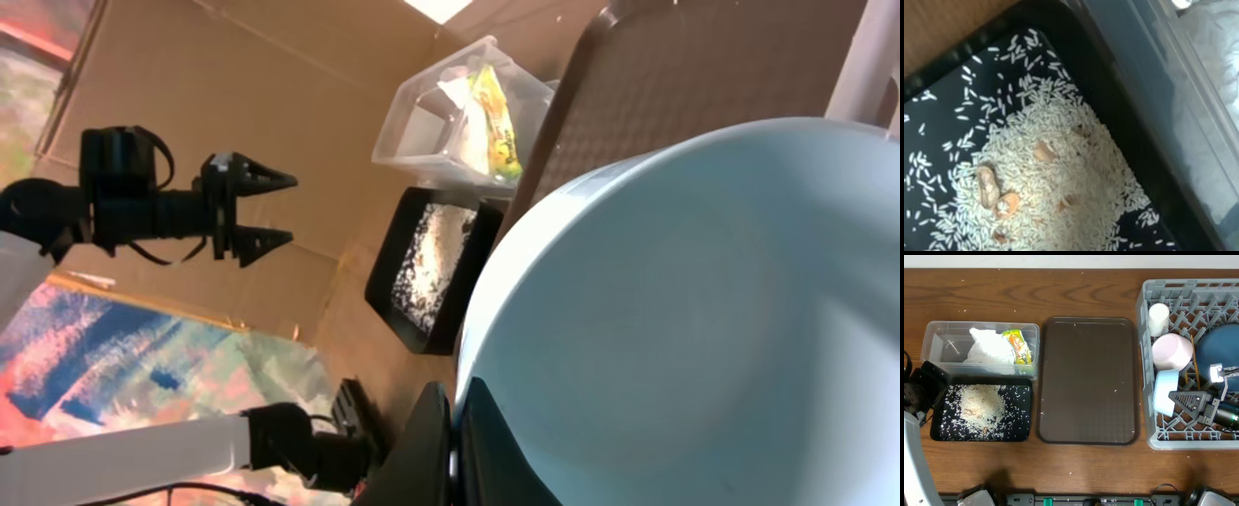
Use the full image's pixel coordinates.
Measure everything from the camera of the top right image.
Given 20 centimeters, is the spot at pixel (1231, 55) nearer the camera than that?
no

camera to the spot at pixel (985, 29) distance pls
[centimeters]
26.2 centimeters

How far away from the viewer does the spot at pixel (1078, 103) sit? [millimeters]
289 millimeters

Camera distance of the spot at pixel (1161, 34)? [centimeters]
20.8 centimeters

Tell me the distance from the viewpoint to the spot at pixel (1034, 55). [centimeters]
27.8 centimeters

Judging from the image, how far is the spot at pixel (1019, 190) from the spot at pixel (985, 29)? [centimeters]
10.5 centimeters

